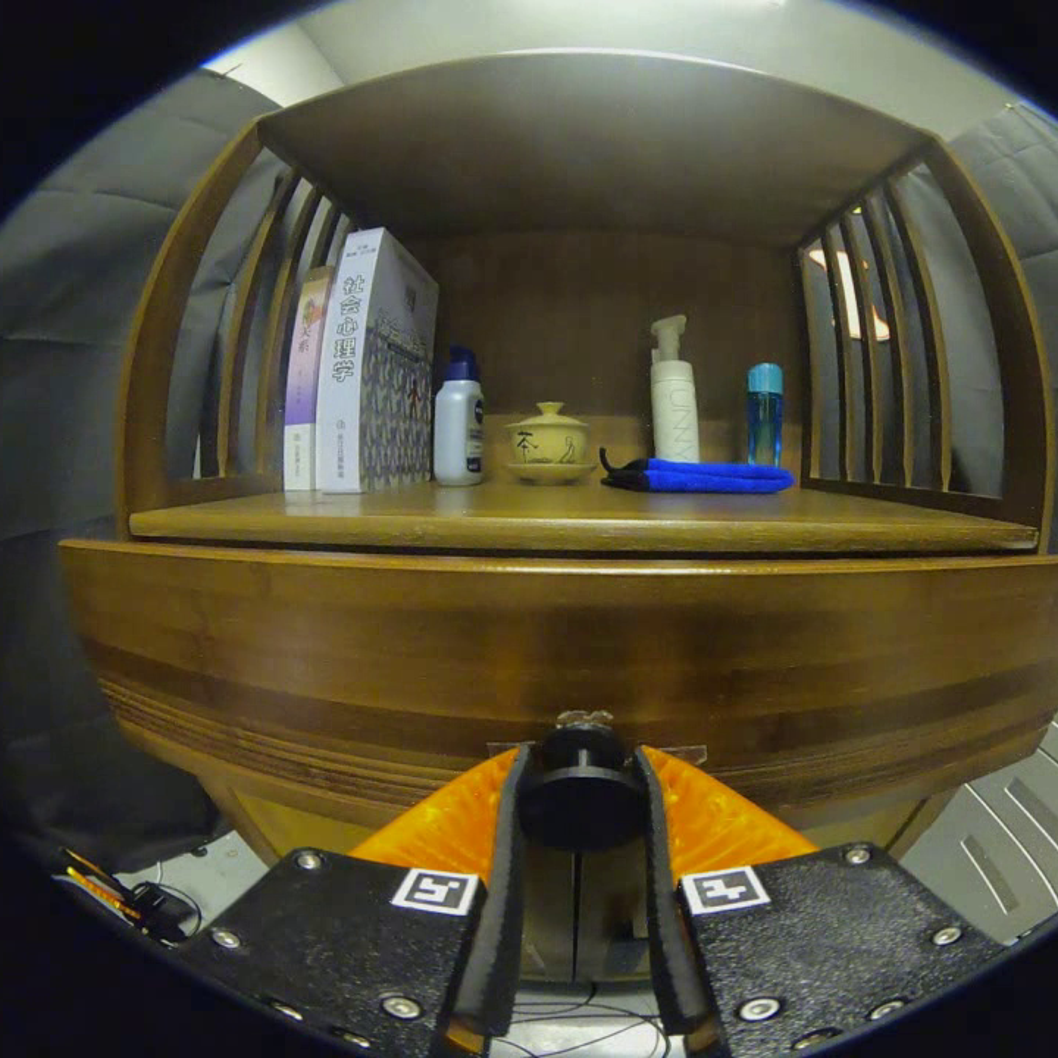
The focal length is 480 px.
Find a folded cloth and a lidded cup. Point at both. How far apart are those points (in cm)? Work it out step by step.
Folded cloth: pixel (707, 476), depth ~ 35.9 cm
Lidded cup: pixel (548, 441), depth ~ 39.9 cm
Difference across the image ~ 13.1 cm
Depth difference = 39.9 - 35.9 = 4.0 cm
Straight-line distance = sqrt(difference across the image**2 + depth difference**2) = sqrt(13.1**2 + 4.0**2) = 13.7 cm
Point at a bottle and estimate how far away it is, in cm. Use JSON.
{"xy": [459, 422], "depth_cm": 38.1}
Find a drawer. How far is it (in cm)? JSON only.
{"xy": [567, 661], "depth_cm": 15.5}
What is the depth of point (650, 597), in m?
0.15
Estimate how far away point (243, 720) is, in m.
0.16
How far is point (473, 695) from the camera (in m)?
0.16
